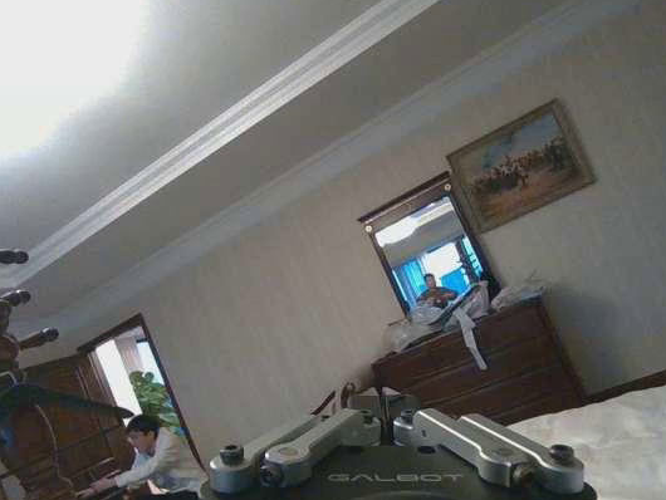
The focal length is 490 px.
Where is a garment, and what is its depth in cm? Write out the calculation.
Pixel: (172, 467)
Opposite edges: (139, 452), (179, 490)
Span in the image = √((179 - 139)² + (490 - 452)²) = 55 px
Actual span ≈ 42.8 cm
Distance = focal length × actual span / span in the image = 490 × 42.8 / 55 = 381.3 cm
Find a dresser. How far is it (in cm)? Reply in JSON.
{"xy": [529, 380], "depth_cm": 301.8}
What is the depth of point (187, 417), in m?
4.592
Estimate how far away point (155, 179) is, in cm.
322.5
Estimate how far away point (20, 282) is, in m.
3.726
